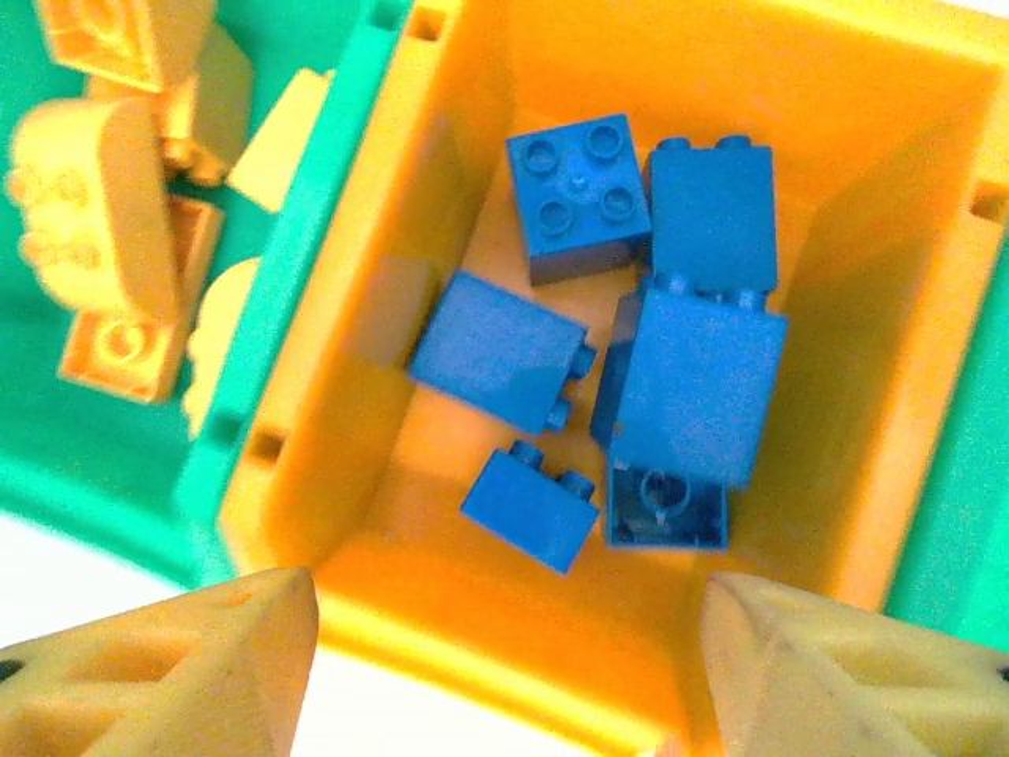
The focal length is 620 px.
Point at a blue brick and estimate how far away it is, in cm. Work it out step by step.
Pixel: (544, 516)
Edges: (482, 471), (587, 534)
Apparent size = √((587 − 482)² + (534 − 471)²) = 122 px
True size ≈ 3.1 cm
Distance = focal length × true size ÷ apparent size = 620 × 3.1 ÷ 122 = 15.8 cm
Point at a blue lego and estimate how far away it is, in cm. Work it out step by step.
Pixel: (579, 188)
Edges: (519, 211), (643, 186)
Apparent size = √((643 − 519)² + (211 − 186)²) = 126 px
True size ≈ 3.1 cm
Distance = focal length × true size ÷ apparent size = 620 × 3.1 ÷ 126 = 15.3 cm
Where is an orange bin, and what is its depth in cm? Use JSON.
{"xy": [877, 101], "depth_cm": 13.3}
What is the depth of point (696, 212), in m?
0.158
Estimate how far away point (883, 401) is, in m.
0.115
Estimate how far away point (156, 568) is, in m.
0.166
